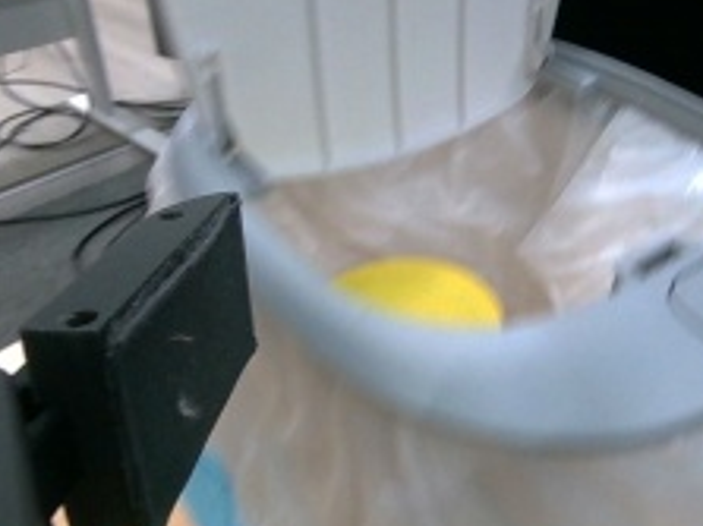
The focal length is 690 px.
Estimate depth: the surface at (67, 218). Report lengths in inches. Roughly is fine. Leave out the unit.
67

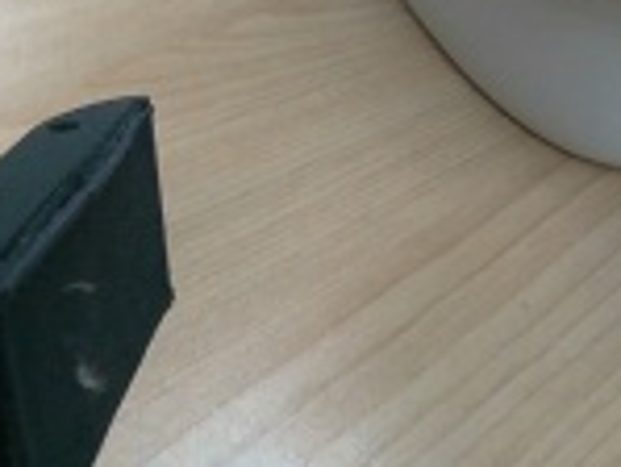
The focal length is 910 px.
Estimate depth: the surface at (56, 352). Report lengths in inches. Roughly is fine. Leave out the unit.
3

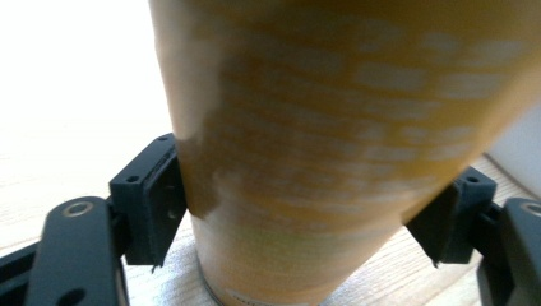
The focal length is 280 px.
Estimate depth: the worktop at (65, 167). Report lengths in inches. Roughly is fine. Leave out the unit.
6

